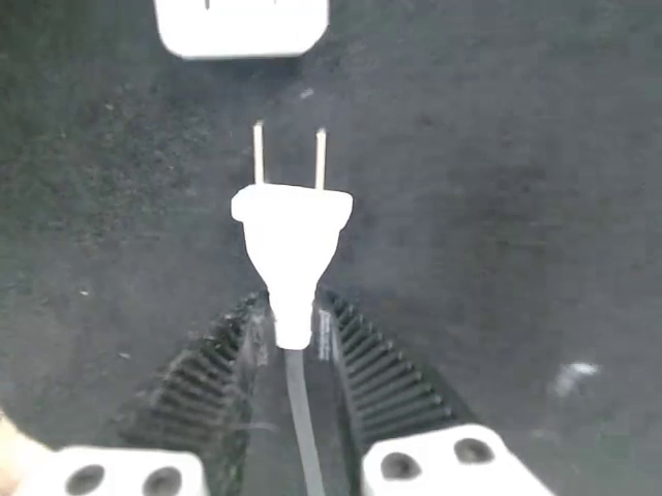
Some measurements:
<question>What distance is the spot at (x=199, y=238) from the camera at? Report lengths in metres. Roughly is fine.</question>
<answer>0.12</answer>
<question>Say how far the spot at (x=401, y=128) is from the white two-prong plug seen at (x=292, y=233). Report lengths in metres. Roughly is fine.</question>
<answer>0.04</answer>
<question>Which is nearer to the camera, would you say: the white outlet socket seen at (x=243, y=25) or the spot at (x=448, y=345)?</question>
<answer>white outlet socket seen at (x=243, y=25)</answer>
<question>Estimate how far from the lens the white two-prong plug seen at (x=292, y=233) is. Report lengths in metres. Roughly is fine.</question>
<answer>0.10</answer>
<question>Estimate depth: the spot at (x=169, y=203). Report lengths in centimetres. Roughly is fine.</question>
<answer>12</answer>
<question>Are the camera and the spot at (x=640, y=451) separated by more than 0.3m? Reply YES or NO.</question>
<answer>NO</answer>
